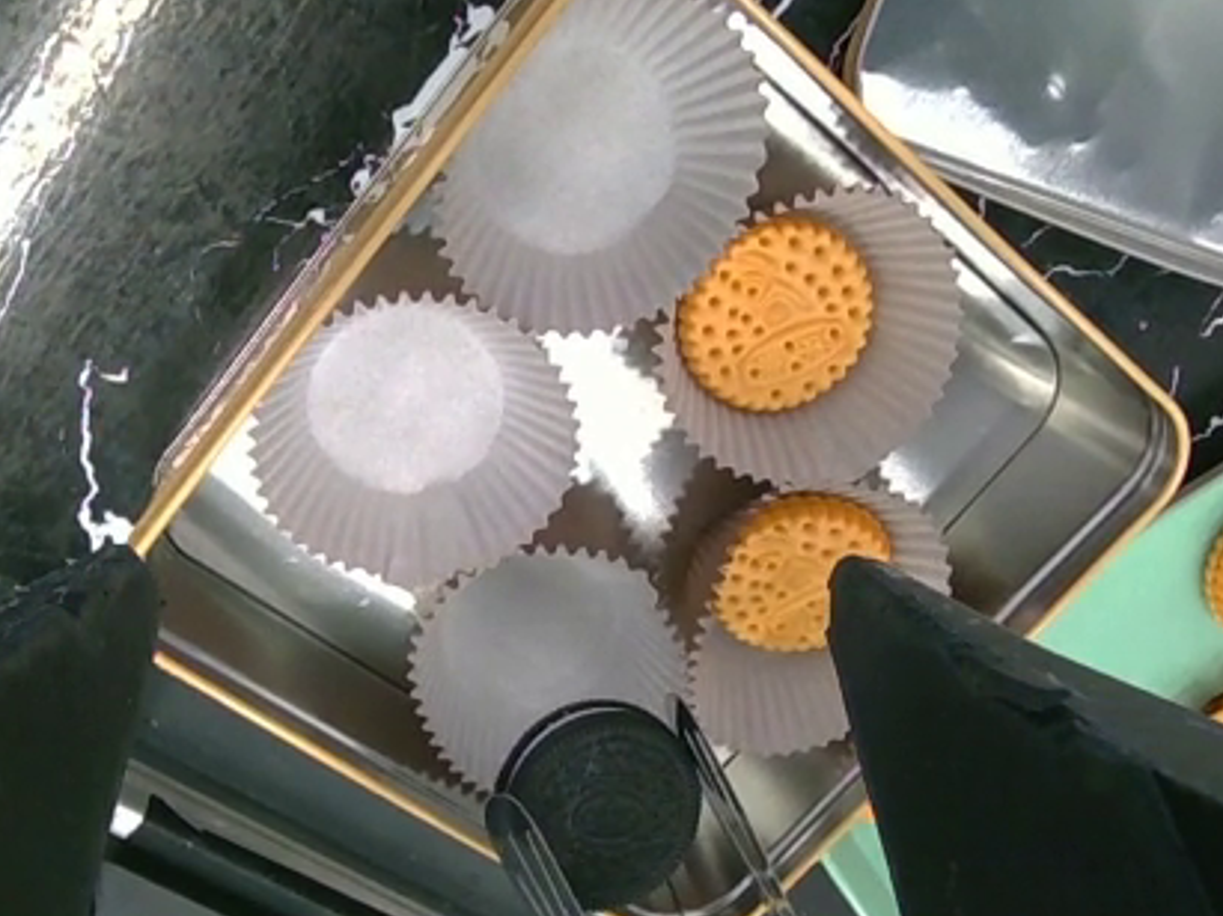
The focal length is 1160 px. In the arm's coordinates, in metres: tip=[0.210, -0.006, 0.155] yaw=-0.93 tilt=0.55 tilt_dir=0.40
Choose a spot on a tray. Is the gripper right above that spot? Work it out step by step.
Tray: at (1054, 450)
Spot straight below the gripper: (429, 334)
Error right in the image ≈ 0.166 m
Error up in the image ≈ -0.037 m
Image right, in the arm's axes = (cos(yaw), sin(yaw)) = (cos(-0.93), sin(-0.93)) = (0.598, -0.802)
Image up, in the arm's axes = (-sin(yaw), cos(yaw)) = (0.802, 0.598)
Move = error right × image right + error up × image up = 0.166 × (0.598, -0.802) + (-0.037) × (0.802, 0.598) = (0.070, -0.155) m
Goal = tip + move = (0.210, -0.006) + (0.070, -0.155) = (0.280, -0.161) m
Distance to move = √(0.070² + (-0.155)²) = 0.170 m
Lined up (within 0.02 m)? 0.170 ≥ 0.02, so no
